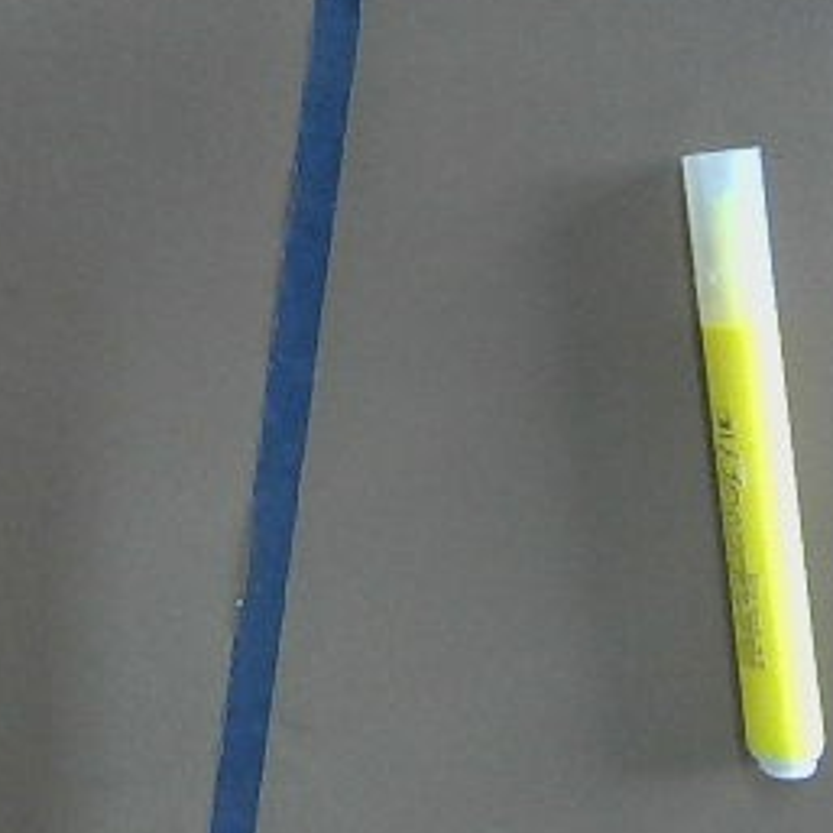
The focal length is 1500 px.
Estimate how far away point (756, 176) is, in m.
0.31
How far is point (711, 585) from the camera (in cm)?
32.3
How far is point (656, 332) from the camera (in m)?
0.32
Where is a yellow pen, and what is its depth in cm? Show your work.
Pixel: (724, 183)
Edge pixels: (721, 154), (788, 779)
Span in pixels = √((788 − 721)² + (779 − 154)²) = 629 px
Physical span ≈ 13.4 cm
Depth = focal length × physical span ÷ span in pixels = 1500 × 13.4 ÷ 629 = 32.0 cm
